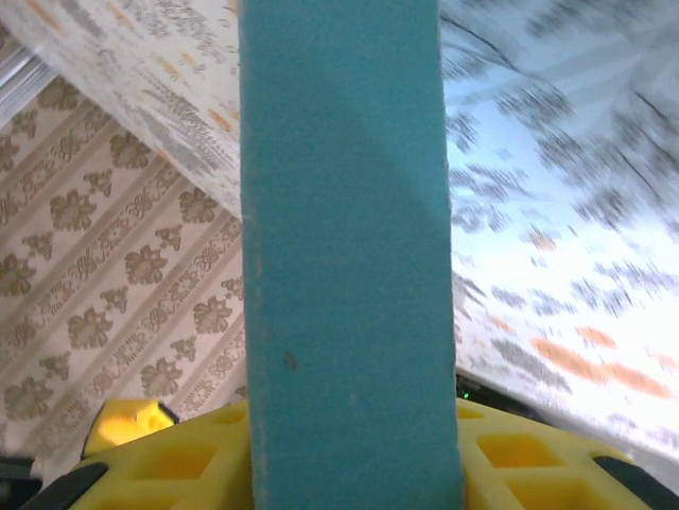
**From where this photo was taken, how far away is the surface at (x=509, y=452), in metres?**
0.071 m.

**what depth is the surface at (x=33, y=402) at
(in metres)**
0.651 m.

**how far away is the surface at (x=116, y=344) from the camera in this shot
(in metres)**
0.688 m.

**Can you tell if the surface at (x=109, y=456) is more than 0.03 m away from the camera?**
Yes.

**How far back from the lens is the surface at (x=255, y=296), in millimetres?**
51 mm.

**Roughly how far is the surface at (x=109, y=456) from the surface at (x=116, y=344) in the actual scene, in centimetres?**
72.0 cm.

